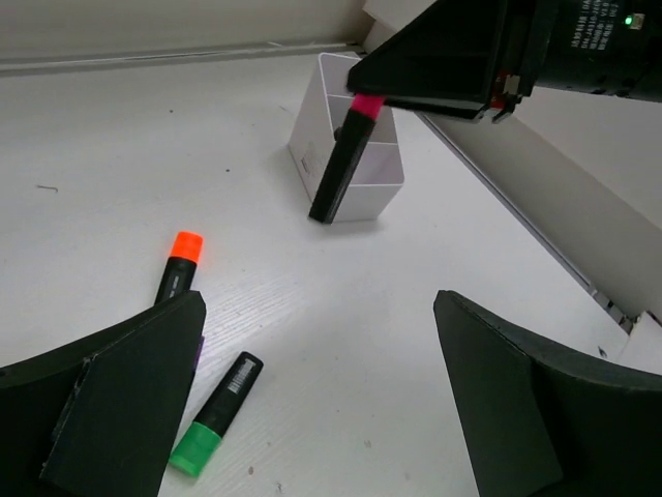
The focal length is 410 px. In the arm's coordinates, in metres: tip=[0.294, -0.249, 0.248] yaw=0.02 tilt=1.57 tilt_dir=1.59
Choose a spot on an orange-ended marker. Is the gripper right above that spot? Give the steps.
Orange-ended marker: at (177, 267)
Spot straight below the gripper: (219, 447)
Error right in the image: about -0.067 m
Error up in the image: about 0.145 m
Image right, in the arm's axes = (cos(yaw), sin(yaw)) = (cos(0.02), sin(0.02)) = (1.000, 0.020)
Image up, in the arm's axes = (-sin(yaw), cos(yaw)) = (-0.020, 1.000)
Move = error right * image right + error up * image up = -0.067 * (1.000, 0.020) + 0.145 * (-0.020, 1.000) = (-0.070, 0.144) m
New position = tip + move = (0.294, -0.249) + (-0.070, 0.144) = (0.224, -0.105) m
Distance to move = sqrt((-0.070)^2 + 0.144^2) = 0.160 m
Lined up (within 0.02 m)? 0.160 >= 0.02, so no
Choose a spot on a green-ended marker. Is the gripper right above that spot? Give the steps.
Green-ended marker: at (215, 414)
Spot straight below the gripper: (219, 447)
Error right in the image: about -0.009 m
Error up in the image: about 0.020 m
Image right, in the arm's axes = (cos(yaw), sin(yaw)) = (cos(0.02), sin(0.02)) = (1.000, 0.020)
Image up, in the arm's axes = (-sin(yaw), cos(yaw)) = (-0.020, 1.000)
Move = error right * image right + error up * image up = -0.009 * (1.000, 0.020) + 0.020 * (-0.020, 1.000) = (-0.009, 0.020) m
New position = tip + move = (0.294, -0.249) + (-0.009, 0.020) = (0.285, -0.229) m
Distance to move = sqrt((-0.009)^2 + 0.020^2) = 0.022 m
Lined up (within 0.02 m)? 0.022 >= 0.02, so no
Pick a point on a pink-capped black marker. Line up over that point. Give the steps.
Pink-capped black marker: at (344, 161)
Spot straight below the gripper: (219, 447)
Error right in the image: about 0.024 m
Error up in the image: about 0.121 m
Image right, in the arm's axes = (cos(yaw), sin(yaw)) = (cos(0.02), sin(0.02)) = (1.000, 0.020)
Image up, in the arm's axes = (-sin(yaw), cos(yaw)) = (-0.020, 1.000)
Move = error right * image right + error up * image up = 0.024 * (1.000, 0.020) + 0.121 * (-0.020, 1.000) = (0.022, 0.121) m
New position = tip + move = (0.294, -0.249) + (0.022, 0.121) = (0.316, -0.128) m
Distance to move = sqrt(0.022^2 + 0.121^2) = 0.123 m
Lined up to begin with (within 0.02 m)? 0.123 >= 0.02, so no
